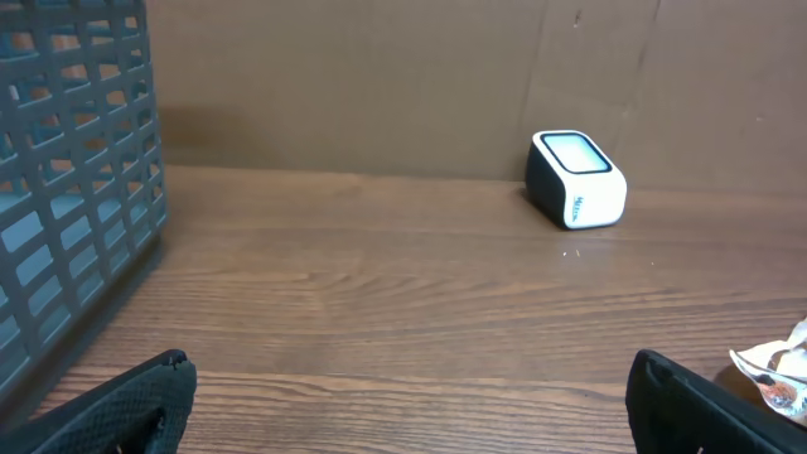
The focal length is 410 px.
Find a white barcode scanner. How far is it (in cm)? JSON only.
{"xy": [575, 180], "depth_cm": 48.2}
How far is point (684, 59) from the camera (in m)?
0.542
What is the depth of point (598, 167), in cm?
50.2
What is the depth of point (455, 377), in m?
0.301
